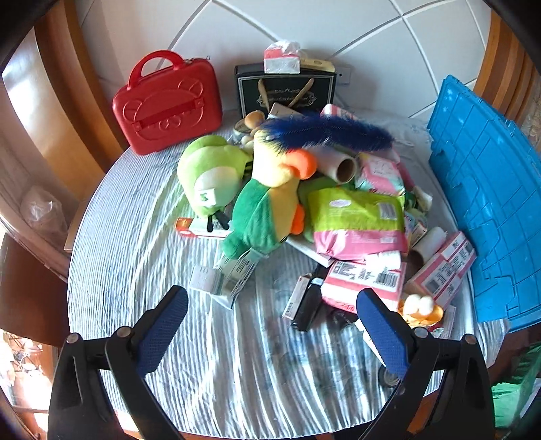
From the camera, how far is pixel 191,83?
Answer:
406 millimeters
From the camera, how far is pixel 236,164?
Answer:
316 millimeters
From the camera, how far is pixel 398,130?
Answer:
588 millimeters
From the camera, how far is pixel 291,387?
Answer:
261 millimeters
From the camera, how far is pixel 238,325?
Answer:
314 millimeters
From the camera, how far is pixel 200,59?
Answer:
400 millimeters
